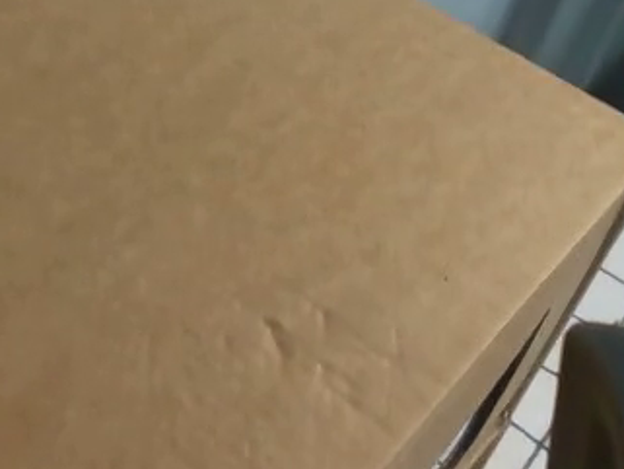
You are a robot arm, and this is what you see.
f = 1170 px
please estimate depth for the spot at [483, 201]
Looks like 0.287 metres.
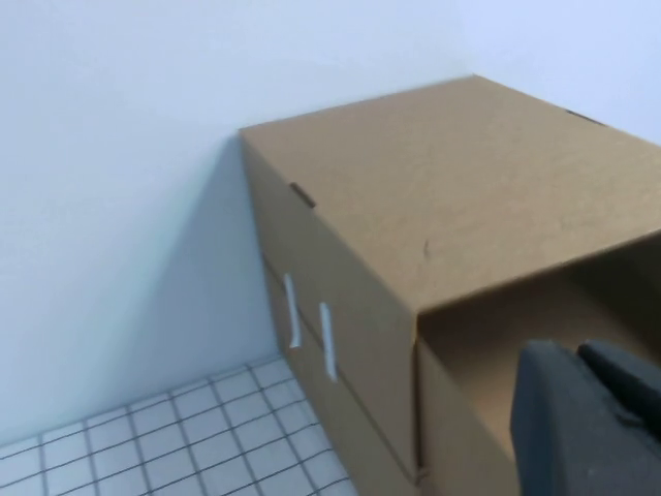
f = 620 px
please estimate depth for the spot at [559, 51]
Looks like 0.713 metres.
